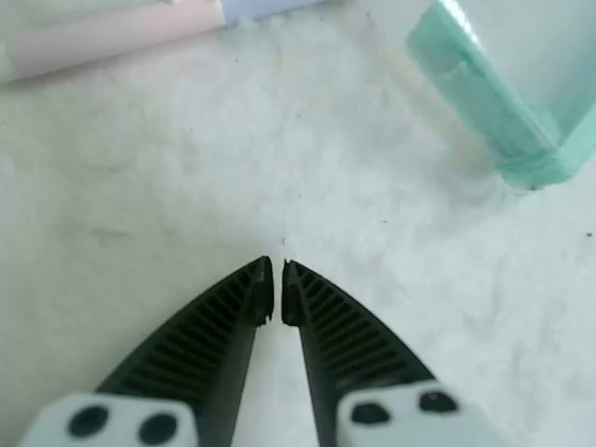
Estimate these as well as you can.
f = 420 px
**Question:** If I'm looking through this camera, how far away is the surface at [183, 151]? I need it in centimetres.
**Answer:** 14.7 cm.

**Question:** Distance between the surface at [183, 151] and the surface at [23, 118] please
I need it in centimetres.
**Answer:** 5.4 cm.

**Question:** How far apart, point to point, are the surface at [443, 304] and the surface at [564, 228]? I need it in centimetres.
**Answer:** 5.3 cm.

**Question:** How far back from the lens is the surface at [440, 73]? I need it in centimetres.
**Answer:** 15.6 cm.

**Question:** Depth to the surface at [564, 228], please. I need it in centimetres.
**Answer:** 15.0 cm.

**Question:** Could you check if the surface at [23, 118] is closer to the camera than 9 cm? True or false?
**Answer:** False.

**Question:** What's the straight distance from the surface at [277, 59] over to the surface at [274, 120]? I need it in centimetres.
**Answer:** 2.3 cm.

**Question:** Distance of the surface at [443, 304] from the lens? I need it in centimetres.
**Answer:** 14.2 cm.

